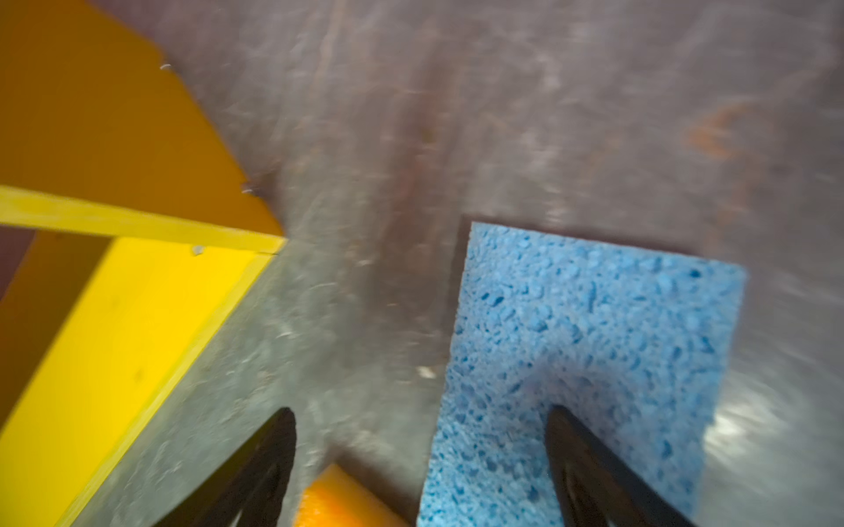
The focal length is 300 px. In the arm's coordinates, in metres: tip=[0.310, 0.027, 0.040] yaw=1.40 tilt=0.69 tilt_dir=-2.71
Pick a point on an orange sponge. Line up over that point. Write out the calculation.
Orange sponge: at (338, 503)
Where the gripper would land: (441, 394)
Offset right in the picture ≈ -0.040 m
Offset up in the picture ≈ -0.041 m
Picture right, in the arm's axes = (cos(yaw), sin(yaw)) = (cos(1.40), sin(1.40)) = (0.170, 0.985)
Picture up, in the arm's axes = (-sin(yaw), cos(yaw)) = (-0.985, 0.170)
Move = offset right * picture right + offset up * picture up = -0.040 * (0.170, 0.985) + (-0.041) * (-0.985, 0.170) = (0.034, -0.046) m
New position = tip + move = (0.310, 0.027) + (0.034, -0.046) = (0.344, -0.019) m
Distance to move = sqrt(0.034^2 + (-0.046)^2) = 0.057 m
Lined up to begin with (within 0.02 m)? 0.057 >= 0.02, so no
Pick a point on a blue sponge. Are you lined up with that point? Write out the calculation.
Blue sponge: at (590, 326)
Where the gripper would land: (441, 394)
Offset right in the picture ≈ 0.054 m
Offset up in the picture ≈ 0.028 m
Picture right, in the arm's axes = (cos(yaw), sin(yaw)) = (cos(1.40), sin(1.40)) = (0.170, 0.985)
Picture up, in the arm's axes = (-sin(yaw), cos(yaw)) = (-0.985, 0.170)
Move = offset right * picture right + offset up * picture up = 0.054 * (0.170, 0.985) + 0.028 * (-0.985, 0.170) = (-0.018, 0.058) m
New position = tip + move = (0.310, 0.027) + (-0.018, 0.058) = (0.292, 0.085) m
Distance to move = sqrt((-0.018)^2 + 0.058^2) = 0.061 m
Lined up (within 0.02 m)? 0.061 >= 0.02, so no
